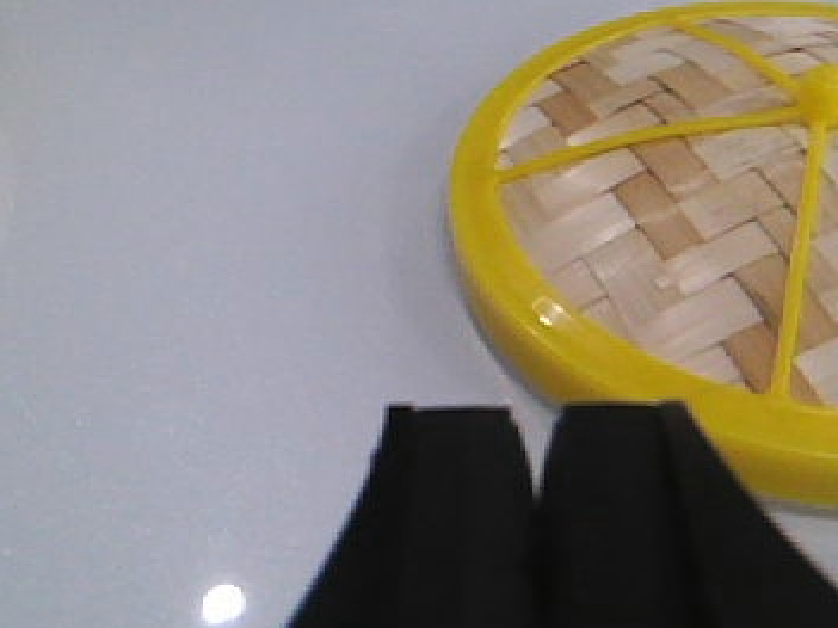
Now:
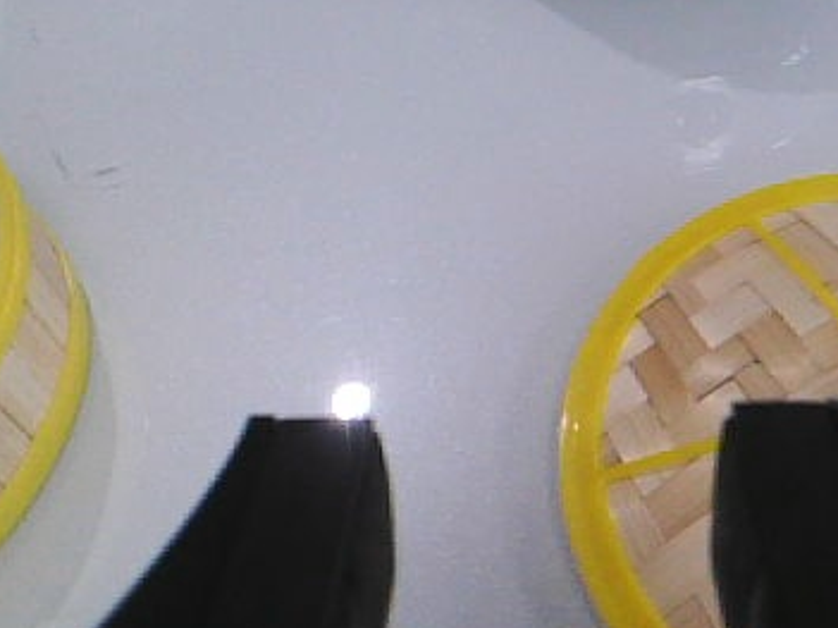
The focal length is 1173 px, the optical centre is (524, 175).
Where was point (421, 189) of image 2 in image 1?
[344, 7]
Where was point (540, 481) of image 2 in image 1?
[429, 211]
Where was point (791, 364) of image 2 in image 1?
[700, 90]
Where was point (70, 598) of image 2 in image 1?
out of view
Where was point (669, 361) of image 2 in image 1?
[577, 98]
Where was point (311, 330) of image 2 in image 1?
[209, 92]
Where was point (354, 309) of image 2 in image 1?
[257, 81]
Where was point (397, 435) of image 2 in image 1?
[283, 170]
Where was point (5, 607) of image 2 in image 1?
out of view
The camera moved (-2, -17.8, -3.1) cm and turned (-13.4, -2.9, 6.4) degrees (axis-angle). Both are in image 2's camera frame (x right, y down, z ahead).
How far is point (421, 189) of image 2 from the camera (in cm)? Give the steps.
In image 1: (344, 7)
Lens distortion: small
Corrected for the turn = (344, 7) rotated by (13.4, 2.9, -6.4) degrees = (361, -266)
Disparity in y = -266 - 189 = -455 px
Pixels from centre = -266 - 175 = -441 px
Depth = (focal length * move down - pixels from centre * move ahead) / disparity = (1173 * (-17.8) - (-441) * (-3.1)) / (-455) = (-20879.4 - 1367.1) / (-455) = -22246.5 / (-455) = 48.9 cm
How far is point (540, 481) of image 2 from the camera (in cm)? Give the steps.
In image 1: (429, 211)
Lens distortion: small
Corrected for the turn = (429, 211) rotated by (13.4, 2.9, -6.4) degrees = (477, -59)
Disparity in y = -59 - 481 = -540 px
Pixels from centre = -59 - 175 = -234 px
Depth = (focal length * move down - pixels from centre * move ahead) / disparity = (1173 * (-17.8) - (-234) * (-3.1)) / (-540) = (-20879.4 - 725.4) / (-540) = -21604.8 / (-540) = 40.0 cm
